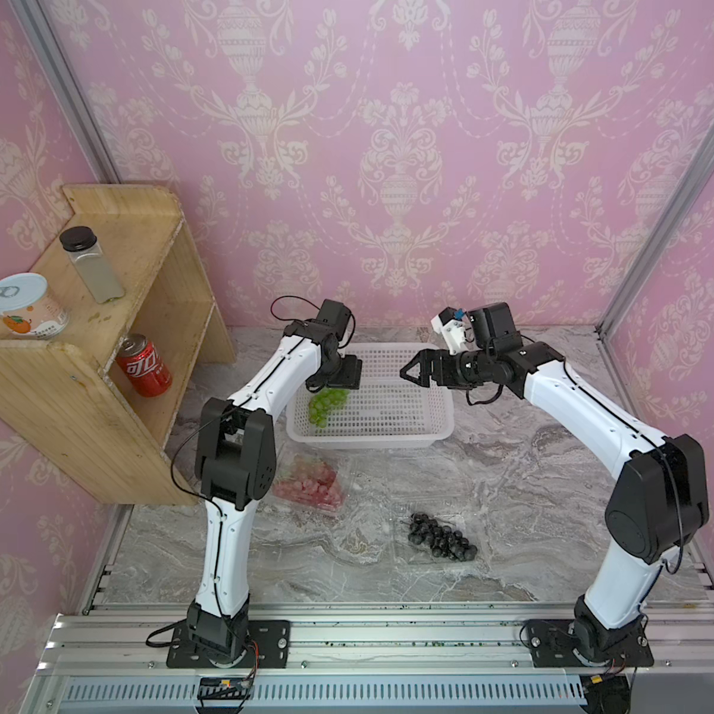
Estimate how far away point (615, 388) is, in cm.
111.8
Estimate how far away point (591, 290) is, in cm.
116.9
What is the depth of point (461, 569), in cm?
83.3
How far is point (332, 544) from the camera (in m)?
0.87
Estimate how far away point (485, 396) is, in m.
1.09
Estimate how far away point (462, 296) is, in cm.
118.3
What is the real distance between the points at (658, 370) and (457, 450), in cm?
52.7
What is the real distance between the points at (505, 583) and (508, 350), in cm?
44.5
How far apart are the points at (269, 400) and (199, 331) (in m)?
0.43
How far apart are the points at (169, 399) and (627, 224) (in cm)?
106.0
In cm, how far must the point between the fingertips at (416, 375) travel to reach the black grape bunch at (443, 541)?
31.8
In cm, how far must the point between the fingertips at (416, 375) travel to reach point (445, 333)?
10.9
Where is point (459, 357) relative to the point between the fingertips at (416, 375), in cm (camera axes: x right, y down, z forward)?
6.6, -3.2, -9.7
